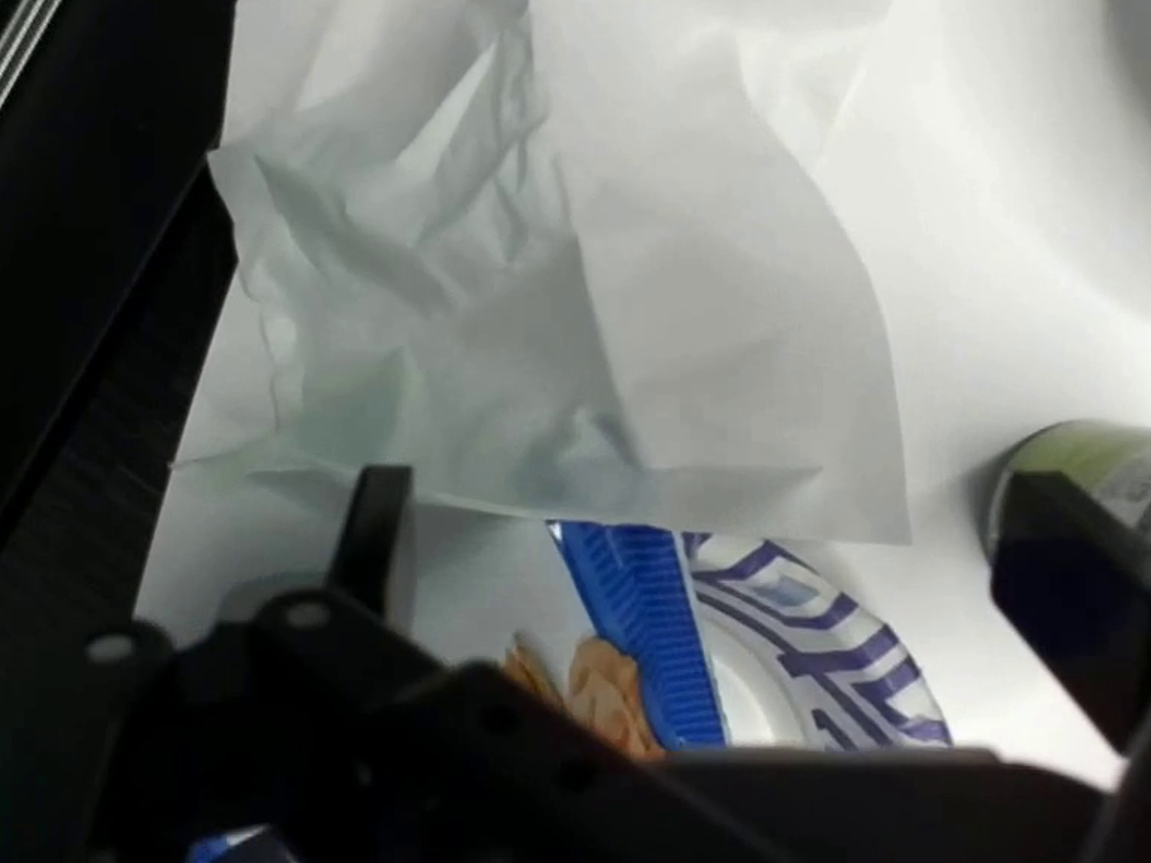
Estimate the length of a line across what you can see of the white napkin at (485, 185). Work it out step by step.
Real size ≈ 14.4 cm
Endpoints: (217, 181), (819, 191)
Size in the image = √((819 - 217)² + (191 - 181)²) = 602 px
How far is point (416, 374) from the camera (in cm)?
25.9
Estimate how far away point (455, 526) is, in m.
0.27
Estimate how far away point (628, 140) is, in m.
0.23
